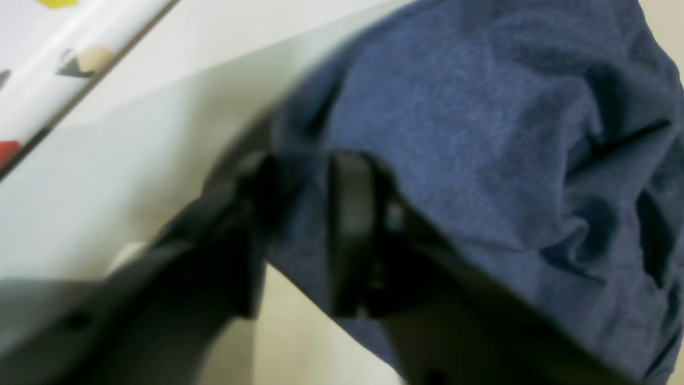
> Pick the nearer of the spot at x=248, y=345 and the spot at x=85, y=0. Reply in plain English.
From the camera's viewpoint, the closer of the spot at x=248, y=345 and the spot at x=85, y=0 is the spot at x=85, y=0.
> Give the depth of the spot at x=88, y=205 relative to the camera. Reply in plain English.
The camera's distance to the spot at x=88, y=205 comes out to 130 mm.
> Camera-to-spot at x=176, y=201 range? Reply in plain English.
The z-distance from the camera to the spot at x=176, y=201 is 148 mm.
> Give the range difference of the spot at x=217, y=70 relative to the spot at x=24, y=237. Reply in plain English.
The extra depth of the spot at x=217, y=70 over the spot at x=24, y=237 is 33 mm.
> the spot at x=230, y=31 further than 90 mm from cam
yes
